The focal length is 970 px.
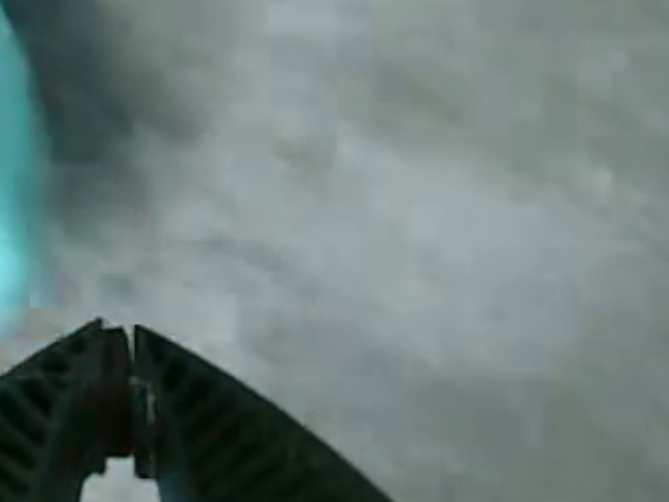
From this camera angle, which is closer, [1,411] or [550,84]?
[1,411]

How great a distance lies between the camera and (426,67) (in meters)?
0.149

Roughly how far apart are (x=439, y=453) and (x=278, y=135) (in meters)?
0.074

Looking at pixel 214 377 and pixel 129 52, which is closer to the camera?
pixel 214 377

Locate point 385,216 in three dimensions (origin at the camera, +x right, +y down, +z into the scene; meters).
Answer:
(0.008, -0.006, 0.163)

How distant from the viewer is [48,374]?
0.386 ft

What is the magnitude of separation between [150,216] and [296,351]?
0.038m

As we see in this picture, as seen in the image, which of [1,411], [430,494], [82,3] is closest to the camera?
[1,411]

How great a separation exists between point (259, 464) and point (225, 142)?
0.211 feet

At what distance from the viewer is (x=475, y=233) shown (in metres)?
0.165

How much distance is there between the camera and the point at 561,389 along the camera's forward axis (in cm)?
18.4

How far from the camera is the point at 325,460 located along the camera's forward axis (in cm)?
10.6

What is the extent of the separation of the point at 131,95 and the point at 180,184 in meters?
0.017

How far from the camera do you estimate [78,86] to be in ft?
0.487

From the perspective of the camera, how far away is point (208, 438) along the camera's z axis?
4.28 inches

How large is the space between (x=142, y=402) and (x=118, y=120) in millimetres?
51

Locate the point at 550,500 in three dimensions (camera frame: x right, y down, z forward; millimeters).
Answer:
(41, 49, 199)

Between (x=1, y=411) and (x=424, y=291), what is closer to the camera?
(x=1, y=411)

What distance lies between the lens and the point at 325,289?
0.559ft

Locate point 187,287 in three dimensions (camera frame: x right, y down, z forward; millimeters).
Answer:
(-26, 6, 168)

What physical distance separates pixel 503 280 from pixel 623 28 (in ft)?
0.150

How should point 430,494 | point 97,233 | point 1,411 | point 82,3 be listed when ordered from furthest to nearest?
point 430,494
point 97,233
point 82,3
point 1,411

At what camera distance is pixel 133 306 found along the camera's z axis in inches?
6.70
